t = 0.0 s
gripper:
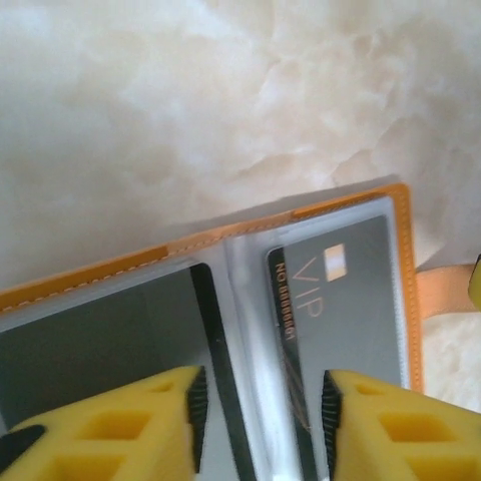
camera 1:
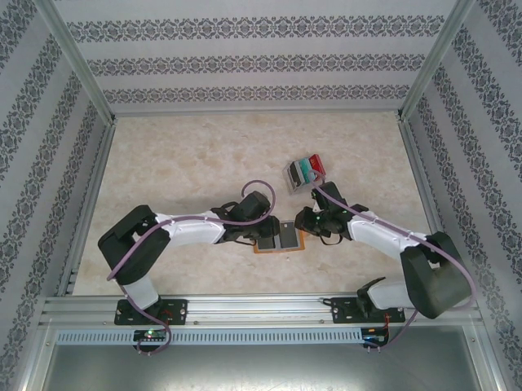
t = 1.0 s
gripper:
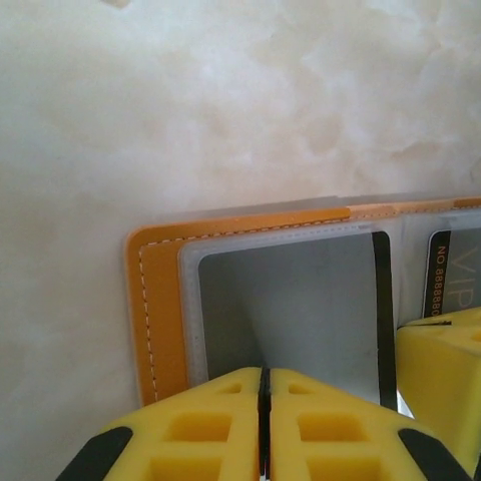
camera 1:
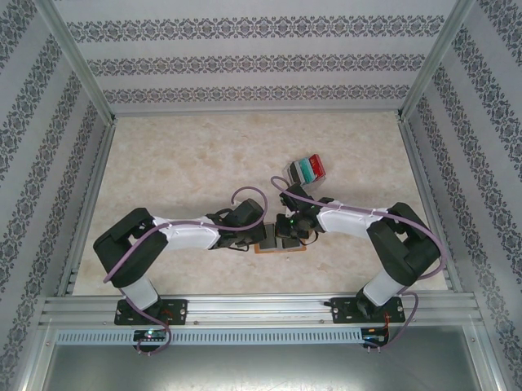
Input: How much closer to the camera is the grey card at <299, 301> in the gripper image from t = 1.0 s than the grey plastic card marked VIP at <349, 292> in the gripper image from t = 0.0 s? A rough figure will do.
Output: 4 centimeters
